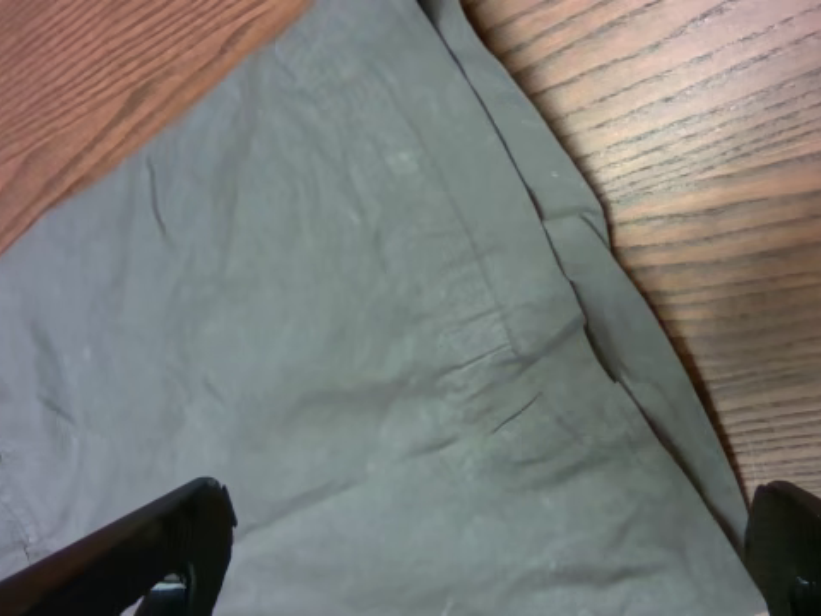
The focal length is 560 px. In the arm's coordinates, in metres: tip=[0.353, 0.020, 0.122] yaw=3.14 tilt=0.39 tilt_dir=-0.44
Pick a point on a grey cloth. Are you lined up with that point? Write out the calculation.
Grey cloth: pixel (320, 315)
Going straight down, the gripper lands at: (612, 310)
Offset right in the picture ≈ -0.139 m
Offset up in the picture ≈ -0.017 m
Picture right, in the arm's axes = (cos(yaw), sin(yaw)) = (cos(3.14), sin(3.14)) = (-1.000, 0.002)
Picture up, in the arm's axes = (-sin(yaw), cos(yaw)) = (-0.002, -1.000)
Move = offset right × picture right + offset up × picture up = -0.139 × (-1.000, 0.002) + (-0.017) × (-0.002, -1.000) = (0.139, 0.017) m
Goal = tip + move = (0.353, 0.020) + (0.139, 0.017) = (0.492, 0.037) m
Length of the move = √(0.139² + 0.017²) = 0.140 m
Lined up (within 0.02 m)? 0.140 ≥ 0.02, so no
